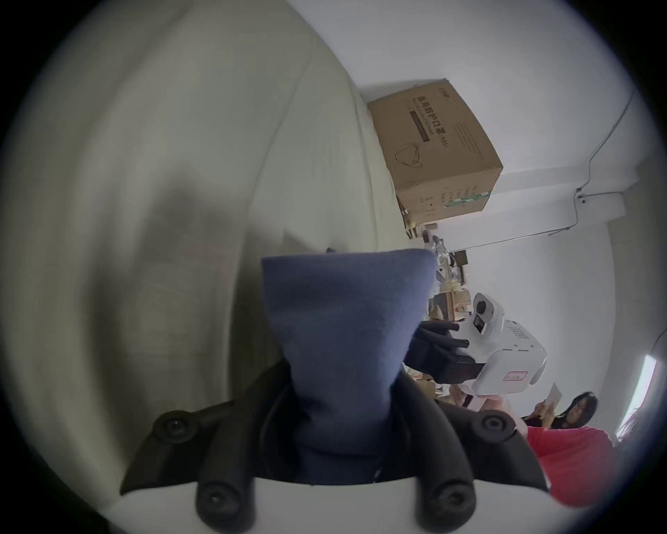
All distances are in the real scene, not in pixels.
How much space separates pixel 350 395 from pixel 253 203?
0.360 ft

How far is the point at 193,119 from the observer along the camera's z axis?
69mm

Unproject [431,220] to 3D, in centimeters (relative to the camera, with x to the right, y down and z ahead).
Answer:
(60.9, -29.7, 111.4)

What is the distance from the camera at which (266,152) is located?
0.398 ft

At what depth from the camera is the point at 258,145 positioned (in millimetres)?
114

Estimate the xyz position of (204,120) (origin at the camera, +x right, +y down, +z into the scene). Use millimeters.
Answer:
(-73, -83, 75)

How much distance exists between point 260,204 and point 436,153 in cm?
86.2

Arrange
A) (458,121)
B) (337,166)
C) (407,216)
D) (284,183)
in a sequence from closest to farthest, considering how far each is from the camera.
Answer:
(284,183) → (337,166) → (458,121) → (407,216)

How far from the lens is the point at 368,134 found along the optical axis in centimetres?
52.8

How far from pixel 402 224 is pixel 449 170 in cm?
30.9

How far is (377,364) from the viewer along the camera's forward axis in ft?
0.198

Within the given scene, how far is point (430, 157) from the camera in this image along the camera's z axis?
688mm

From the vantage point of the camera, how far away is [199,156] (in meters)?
0.075

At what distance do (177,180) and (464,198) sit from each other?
3.561 ft

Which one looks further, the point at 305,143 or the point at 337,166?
the point at 337,166

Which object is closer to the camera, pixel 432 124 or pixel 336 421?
pixel 336 421

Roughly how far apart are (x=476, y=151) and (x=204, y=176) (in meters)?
0.935

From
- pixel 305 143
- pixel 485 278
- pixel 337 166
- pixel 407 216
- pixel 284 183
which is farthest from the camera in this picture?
pixel 485 278

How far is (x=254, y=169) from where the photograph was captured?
110 millimetres

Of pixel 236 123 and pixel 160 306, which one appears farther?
pixel 236 123

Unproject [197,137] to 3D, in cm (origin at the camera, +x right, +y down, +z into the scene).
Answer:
(-7.2, -6.9, 7.2)

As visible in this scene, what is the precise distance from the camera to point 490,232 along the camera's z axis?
2374 millimetres

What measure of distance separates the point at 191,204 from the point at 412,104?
3.696 ft
